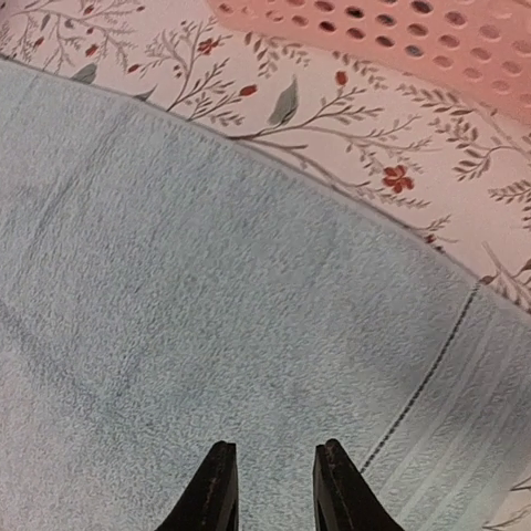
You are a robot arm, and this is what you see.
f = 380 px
| the light blue towel at pixel 142,293 ahead of fingertips along the gripper's pointing direction | 4 in |
| lateral correction for the light blue towel at pixel 142,293 | left |
